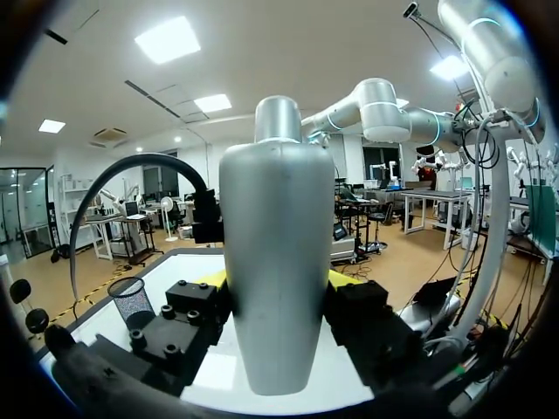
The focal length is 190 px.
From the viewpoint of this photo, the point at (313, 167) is 0.07 meters away.
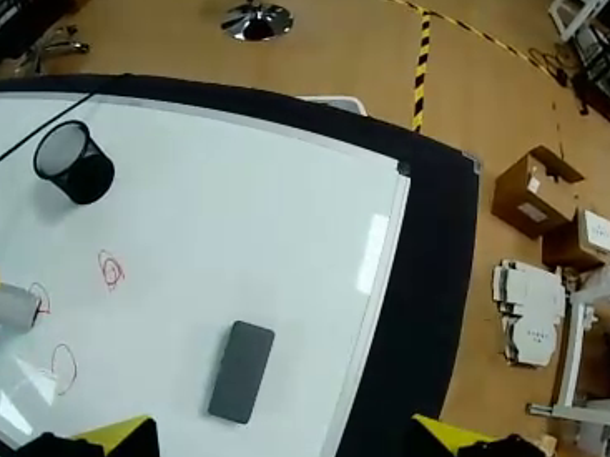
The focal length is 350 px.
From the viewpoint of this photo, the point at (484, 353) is 1.18 meters away.
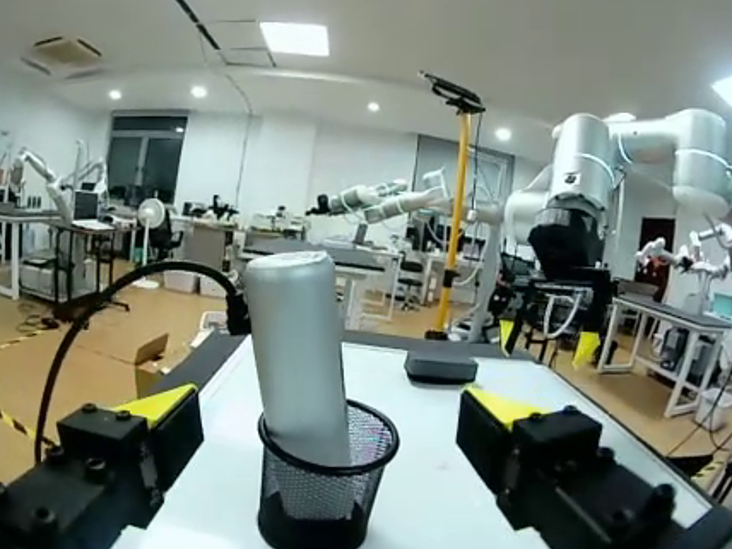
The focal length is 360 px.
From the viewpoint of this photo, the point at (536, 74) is 2.75 meters away.
